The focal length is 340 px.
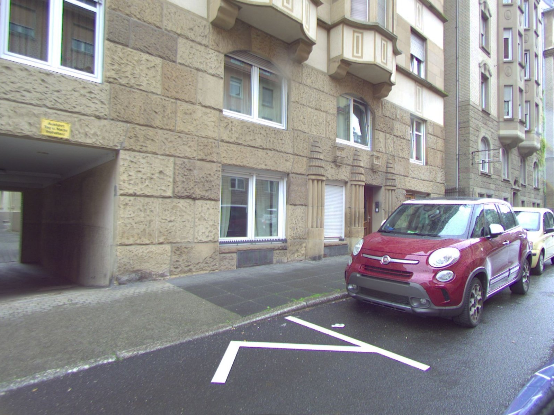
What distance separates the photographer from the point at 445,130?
14.8 m

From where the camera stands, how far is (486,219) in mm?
5095

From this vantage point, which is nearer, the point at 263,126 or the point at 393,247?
the point at 393,247

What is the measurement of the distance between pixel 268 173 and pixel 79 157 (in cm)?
411

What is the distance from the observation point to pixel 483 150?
18363 millimetres

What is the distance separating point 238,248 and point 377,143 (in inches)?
248

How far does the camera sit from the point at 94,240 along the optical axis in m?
6.97

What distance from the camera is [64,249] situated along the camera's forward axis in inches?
364

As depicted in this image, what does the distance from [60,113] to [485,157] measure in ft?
65.0

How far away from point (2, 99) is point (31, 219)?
957 centimetres

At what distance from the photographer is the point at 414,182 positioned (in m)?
13.0

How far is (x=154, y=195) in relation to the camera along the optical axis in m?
6.32

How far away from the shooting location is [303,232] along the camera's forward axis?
8.91 m

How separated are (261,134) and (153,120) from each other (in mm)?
2578

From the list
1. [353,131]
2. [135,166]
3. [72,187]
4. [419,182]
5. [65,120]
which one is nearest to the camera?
[65,120]

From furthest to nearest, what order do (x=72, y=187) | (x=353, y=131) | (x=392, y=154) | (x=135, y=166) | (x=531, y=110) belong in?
(x=531, y=110) → (x=392, y=154) → (x=353, y=131) → (x=72, y=187) → (x=135, y=166)

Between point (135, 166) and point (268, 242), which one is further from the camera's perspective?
point (268, 242)

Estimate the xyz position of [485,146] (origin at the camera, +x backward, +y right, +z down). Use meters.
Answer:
(-18.64, 11.19, -3.17)

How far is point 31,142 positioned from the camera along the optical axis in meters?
5.65

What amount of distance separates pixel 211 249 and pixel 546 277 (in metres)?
7.26

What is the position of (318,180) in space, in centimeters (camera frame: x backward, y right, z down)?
(-910, 108, -68)

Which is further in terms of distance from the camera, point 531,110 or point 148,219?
point 531,110

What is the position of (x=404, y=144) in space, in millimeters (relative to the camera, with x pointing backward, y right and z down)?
(-12476, 4605, -2208)
